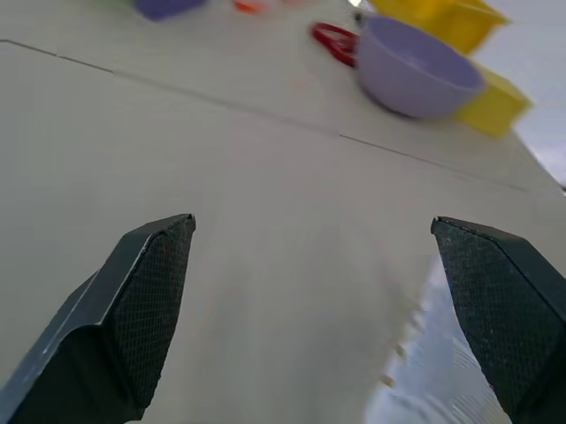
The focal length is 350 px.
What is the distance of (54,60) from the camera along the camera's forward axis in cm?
23.3

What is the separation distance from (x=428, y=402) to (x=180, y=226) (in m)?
0.141

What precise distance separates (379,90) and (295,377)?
0.973 ft

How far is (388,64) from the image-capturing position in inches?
12.77

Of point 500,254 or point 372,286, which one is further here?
point 372,286

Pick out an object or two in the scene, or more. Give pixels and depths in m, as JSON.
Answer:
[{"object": "white tube", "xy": [424, 372], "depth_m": 0.167}, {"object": "purple bowl", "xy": [415, 71], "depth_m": 0.323}]

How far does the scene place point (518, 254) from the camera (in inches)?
2.74

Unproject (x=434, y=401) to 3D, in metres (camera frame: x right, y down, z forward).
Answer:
(0.071, 0.087, 0.158)

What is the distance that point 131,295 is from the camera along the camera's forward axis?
6.3 centimetres

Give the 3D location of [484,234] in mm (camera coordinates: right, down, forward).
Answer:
(46, 5, 78)

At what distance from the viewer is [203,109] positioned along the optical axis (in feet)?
0.822

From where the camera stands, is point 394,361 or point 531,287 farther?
point 394,361

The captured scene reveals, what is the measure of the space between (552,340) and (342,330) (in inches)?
4.57

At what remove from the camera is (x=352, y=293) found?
18.4cm

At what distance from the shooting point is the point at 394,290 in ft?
0.637

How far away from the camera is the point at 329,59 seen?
0.398m

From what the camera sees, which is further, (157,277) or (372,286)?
(372,286)

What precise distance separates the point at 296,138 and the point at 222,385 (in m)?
0.188
